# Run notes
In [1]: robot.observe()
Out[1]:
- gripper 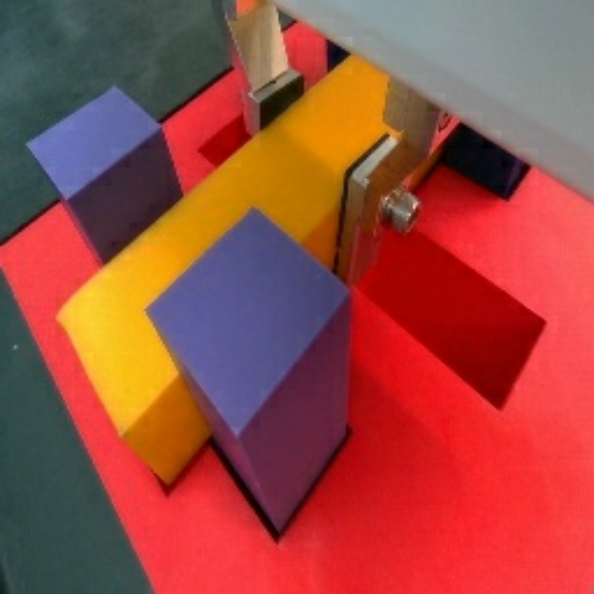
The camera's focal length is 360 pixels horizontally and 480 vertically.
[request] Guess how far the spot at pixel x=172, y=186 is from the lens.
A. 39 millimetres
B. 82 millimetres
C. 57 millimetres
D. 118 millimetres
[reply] D
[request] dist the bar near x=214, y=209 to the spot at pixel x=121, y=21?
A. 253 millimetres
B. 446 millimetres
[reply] A
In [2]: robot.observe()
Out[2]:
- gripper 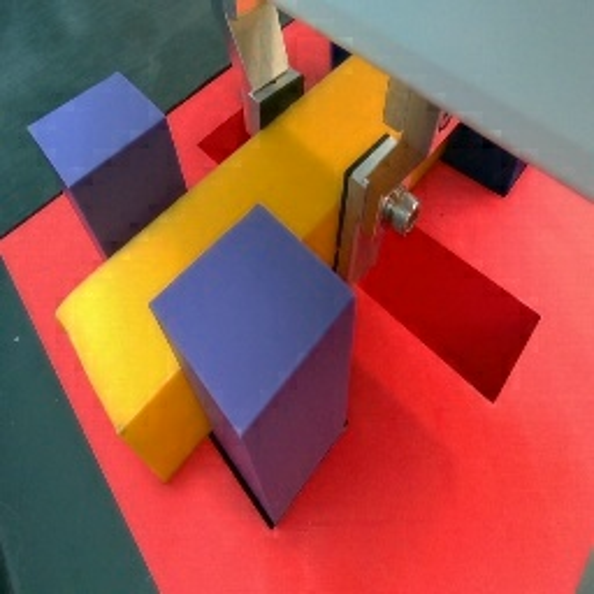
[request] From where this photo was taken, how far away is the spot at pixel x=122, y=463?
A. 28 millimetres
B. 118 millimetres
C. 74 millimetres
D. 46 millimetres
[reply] B
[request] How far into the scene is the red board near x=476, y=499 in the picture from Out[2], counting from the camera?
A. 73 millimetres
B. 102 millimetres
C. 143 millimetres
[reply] B
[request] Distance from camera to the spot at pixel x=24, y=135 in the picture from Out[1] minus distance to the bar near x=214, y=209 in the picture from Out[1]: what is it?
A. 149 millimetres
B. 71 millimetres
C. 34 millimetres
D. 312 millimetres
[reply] A
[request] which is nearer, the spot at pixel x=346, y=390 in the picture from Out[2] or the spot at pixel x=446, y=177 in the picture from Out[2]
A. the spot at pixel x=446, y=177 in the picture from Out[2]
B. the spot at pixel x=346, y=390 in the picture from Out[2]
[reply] B
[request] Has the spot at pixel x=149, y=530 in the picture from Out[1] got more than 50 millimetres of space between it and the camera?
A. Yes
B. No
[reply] A
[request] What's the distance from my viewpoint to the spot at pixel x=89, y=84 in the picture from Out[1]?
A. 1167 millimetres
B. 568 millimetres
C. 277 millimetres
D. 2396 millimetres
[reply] C
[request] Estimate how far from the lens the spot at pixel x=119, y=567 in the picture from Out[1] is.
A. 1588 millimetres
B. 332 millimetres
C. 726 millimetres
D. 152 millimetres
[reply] D
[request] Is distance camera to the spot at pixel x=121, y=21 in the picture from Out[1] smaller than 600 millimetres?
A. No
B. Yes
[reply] B
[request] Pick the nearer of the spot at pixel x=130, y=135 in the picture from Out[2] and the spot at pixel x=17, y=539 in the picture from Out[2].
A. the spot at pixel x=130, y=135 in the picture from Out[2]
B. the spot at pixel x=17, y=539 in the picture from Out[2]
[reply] A
